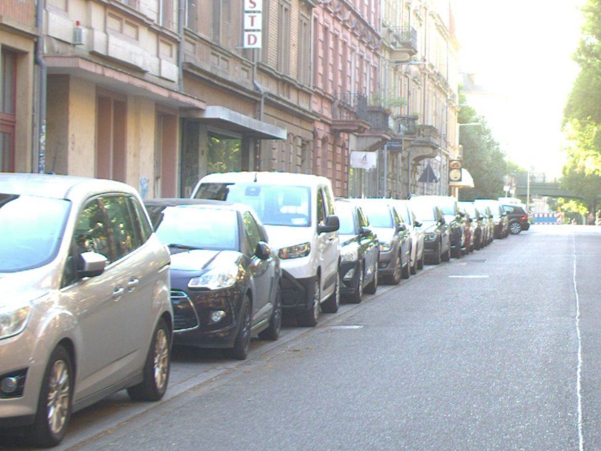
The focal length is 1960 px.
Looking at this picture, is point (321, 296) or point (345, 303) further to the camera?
point (345, 303)

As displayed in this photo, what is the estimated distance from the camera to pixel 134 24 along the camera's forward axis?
1415 inches

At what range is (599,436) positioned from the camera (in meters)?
12.8

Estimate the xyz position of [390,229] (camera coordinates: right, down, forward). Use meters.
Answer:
(1.59, 0.08, 34.33)

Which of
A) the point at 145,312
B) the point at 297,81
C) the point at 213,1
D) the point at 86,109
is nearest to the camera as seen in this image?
the point at 145,312

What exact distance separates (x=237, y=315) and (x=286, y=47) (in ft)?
120

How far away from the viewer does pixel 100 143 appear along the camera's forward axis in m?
34.1

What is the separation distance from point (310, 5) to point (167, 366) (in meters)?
44.5

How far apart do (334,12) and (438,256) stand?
80.3ft

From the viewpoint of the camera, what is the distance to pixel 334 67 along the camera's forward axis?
211ft

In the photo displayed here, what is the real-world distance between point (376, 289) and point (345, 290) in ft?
11.9

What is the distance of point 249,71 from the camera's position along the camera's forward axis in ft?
158

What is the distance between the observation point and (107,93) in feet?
114

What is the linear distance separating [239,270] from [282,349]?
191cm

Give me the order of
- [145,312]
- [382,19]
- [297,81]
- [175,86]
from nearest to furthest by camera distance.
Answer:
[145,312] → [175,86] → [297,81] → [382,19]

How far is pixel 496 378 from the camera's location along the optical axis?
16691 mm

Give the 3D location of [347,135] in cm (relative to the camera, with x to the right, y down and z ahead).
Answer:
(162, -309, 6760)

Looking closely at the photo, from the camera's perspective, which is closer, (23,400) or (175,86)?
(23,400)

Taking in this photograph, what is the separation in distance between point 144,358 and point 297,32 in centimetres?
4326

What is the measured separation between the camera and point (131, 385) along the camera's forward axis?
44.5 ft

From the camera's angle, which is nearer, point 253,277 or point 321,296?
point 253,277

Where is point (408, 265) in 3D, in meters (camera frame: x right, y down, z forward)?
(1.88, 0.69, 33.86)

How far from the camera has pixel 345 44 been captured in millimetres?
67180
